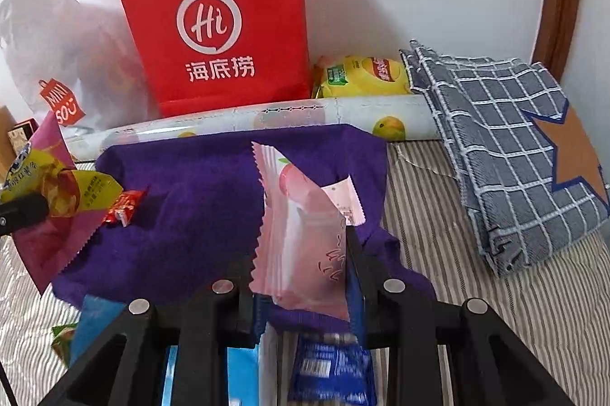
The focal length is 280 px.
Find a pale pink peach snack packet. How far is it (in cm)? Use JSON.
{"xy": [302, 239], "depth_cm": 9.1}
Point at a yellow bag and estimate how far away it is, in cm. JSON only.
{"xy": [342, 76], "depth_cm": 37.3}
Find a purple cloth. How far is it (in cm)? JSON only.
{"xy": [199, 215], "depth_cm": 27.4}
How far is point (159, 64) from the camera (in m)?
0.32
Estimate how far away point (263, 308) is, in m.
0.08
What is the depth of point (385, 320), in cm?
6.7
